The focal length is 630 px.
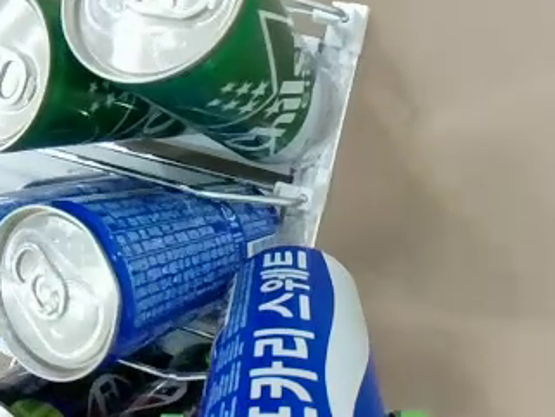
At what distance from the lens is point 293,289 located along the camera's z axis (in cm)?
17.3

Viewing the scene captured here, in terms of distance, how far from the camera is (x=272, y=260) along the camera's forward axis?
0.657 ft

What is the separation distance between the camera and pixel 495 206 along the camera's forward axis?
27.4 cm

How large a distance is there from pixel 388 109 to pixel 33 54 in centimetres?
16.6

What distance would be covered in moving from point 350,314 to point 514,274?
140mm

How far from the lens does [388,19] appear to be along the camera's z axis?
0.274 metres

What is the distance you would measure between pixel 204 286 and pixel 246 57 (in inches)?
3.33

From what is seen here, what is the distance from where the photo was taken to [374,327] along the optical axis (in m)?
0.296

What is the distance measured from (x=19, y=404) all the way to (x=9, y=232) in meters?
0.081

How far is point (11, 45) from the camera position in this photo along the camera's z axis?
0.167m

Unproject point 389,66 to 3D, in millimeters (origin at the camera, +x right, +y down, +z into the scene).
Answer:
(51, -65, 277)

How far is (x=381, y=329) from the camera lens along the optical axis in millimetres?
296

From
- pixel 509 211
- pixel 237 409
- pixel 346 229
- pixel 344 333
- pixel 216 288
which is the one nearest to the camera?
pixel 237 409

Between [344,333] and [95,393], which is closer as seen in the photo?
[344,333]

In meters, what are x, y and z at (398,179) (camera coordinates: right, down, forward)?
(0.056, -0.014, 0.283)

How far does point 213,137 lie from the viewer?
213 mm

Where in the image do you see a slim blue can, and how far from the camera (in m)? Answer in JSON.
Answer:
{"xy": [286, 383], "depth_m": 0.127}

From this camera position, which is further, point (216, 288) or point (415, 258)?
point (415, 258)
